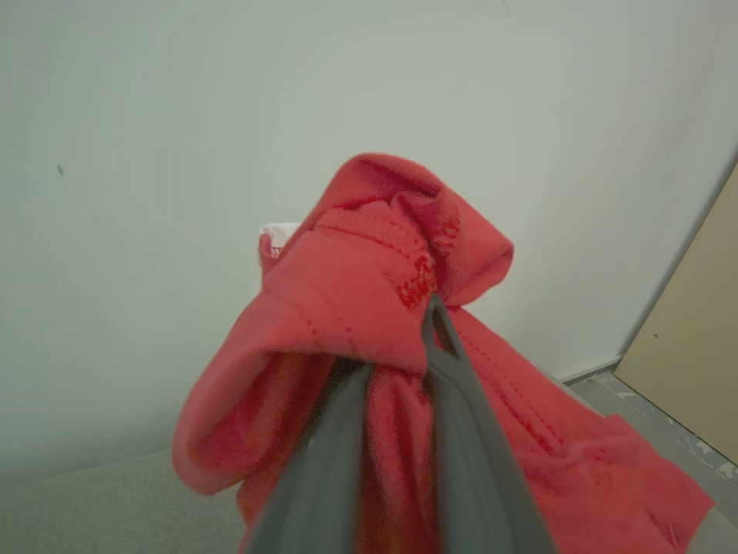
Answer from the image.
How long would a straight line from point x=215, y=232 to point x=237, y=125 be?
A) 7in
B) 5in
B
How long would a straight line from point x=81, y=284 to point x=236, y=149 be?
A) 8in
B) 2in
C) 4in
A
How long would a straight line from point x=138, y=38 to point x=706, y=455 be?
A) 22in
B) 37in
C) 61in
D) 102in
C
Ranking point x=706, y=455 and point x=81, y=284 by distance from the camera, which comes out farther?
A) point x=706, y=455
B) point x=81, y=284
A
